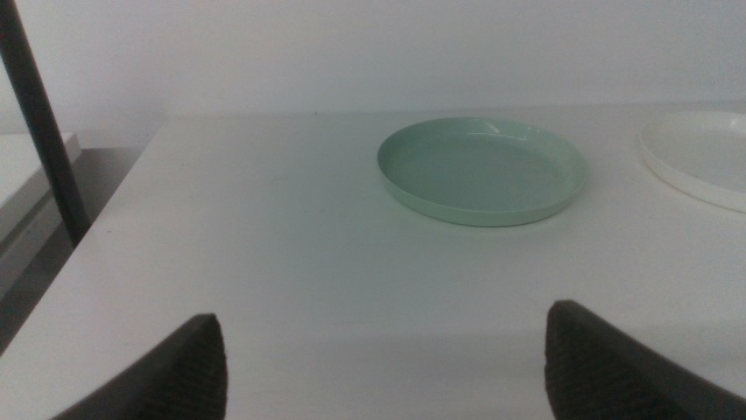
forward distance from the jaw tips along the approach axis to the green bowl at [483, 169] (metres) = 0.384
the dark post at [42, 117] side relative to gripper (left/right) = left
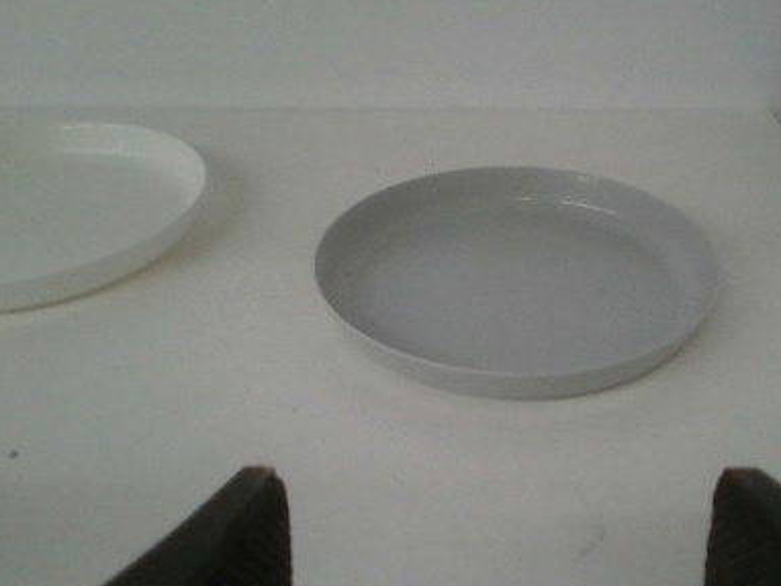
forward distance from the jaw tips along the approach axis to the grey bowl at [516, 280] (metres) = 0.322
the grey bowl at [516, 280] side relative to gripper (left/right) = right
